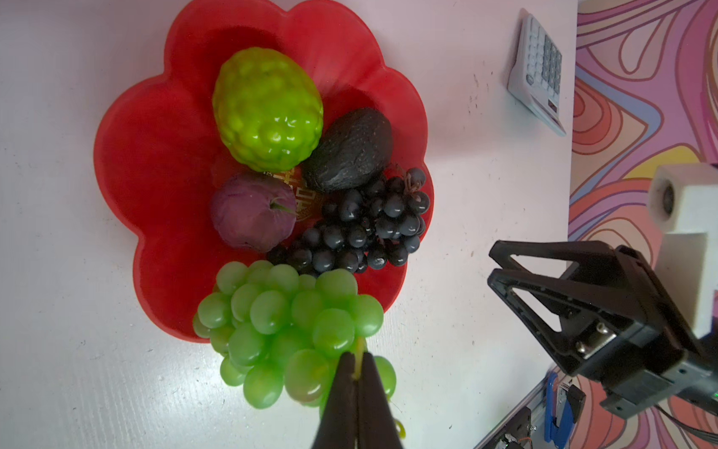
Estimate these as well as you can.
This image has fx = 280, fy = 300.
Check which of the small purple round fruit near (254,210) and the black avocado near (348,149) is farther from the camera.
The black avocado.
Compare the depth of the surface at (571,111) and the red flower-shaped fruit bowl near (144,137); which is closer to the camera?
The red flower-shaped fruit bowl near (144,137).
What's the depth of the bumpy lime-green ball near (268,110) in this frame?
16.8cm.
